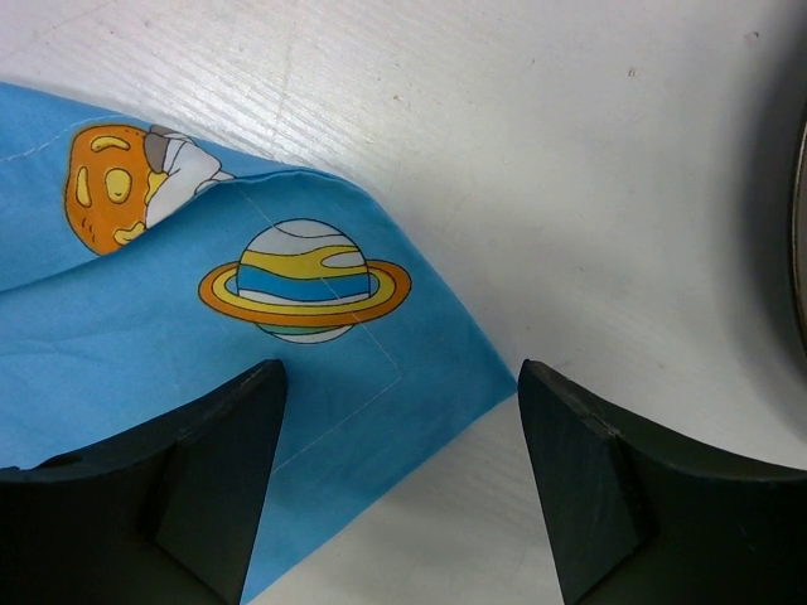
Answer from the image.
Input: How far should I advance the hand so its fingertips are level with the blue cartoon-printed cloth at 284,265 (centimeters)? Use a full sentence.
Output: Along the tool axis, the blue cartoon-printed cloth at 284,265 sits beyond the tool tip by 2.0 centimeters.
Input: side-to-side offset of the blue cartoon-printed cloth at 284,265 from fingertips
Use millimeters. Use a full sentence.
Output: To be in line with the blue cartoon-printed cloth at 284,265, the fingertips should slide 33 millimeters to the left.
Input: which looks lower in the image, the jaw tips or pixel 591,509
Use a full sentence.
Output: Pixel 591,509 is lower in the image.
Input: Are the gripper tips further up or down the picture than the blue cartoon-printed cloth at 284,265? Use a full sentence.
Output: The gripper tips are further down in the picture.
